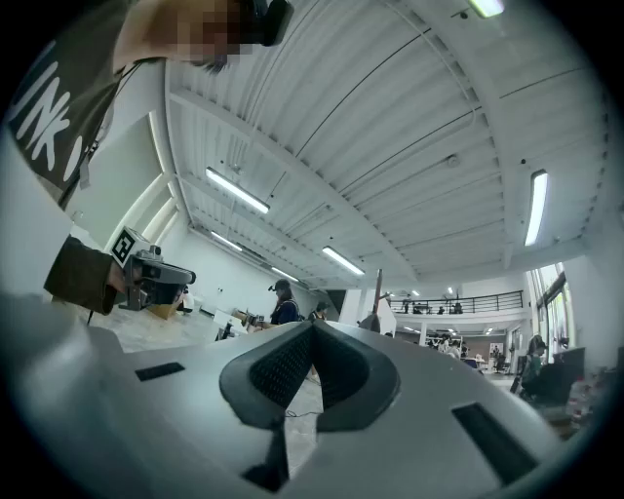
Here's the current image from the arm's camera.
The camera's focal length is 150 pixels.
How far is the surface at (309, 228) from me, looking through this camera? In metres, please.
2.96 metres.
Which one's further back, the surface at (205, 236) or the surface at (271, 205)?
The surface at (205, 236).
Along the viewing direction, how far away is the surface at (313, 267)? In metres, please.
4.85 metres.
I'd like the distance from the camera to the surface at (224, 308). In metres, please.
4.89 metres.
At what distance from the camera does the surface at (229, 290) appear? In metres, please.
5.04 metres.
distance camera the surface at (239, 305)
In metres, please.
5.14 metres.
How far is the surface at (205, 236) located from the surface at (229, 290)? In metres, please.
2.22 metres.
